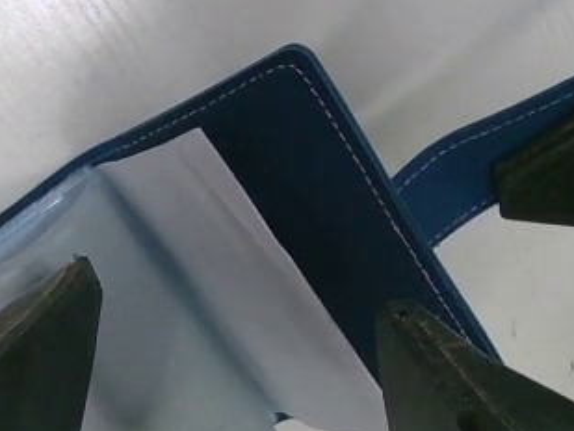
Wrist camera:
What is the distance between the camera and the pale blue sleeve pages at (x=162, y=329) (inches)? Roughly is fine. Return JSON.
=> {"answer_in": 8}
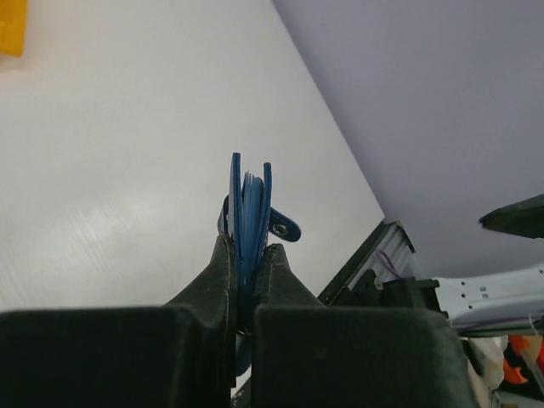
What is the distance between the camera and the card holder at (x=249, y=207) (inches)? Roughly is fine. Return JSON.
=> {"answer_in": 5}
